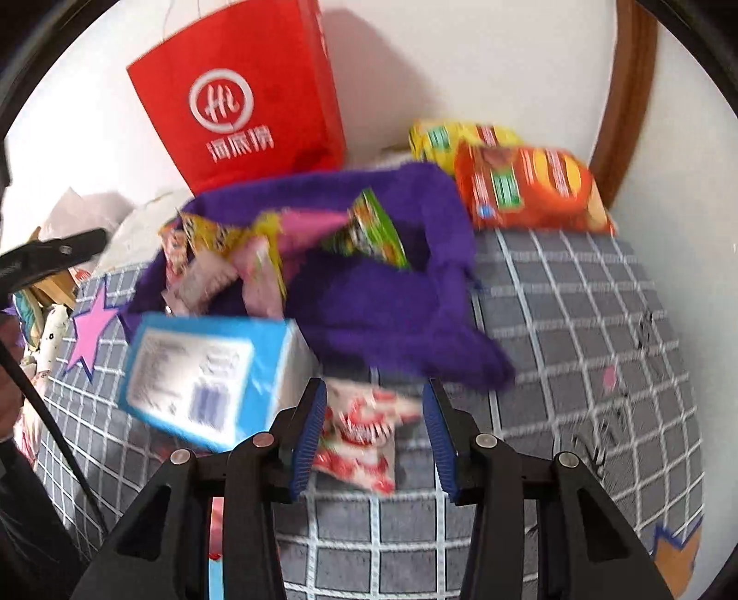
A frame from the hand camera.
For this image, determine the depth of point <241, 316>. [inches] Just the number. 9.5
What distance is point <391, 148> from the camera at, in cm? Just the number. 39.2
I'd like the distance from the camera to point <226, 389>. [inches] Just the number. 5.7
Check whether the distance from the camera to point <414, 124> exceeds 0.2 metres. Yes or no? Yes
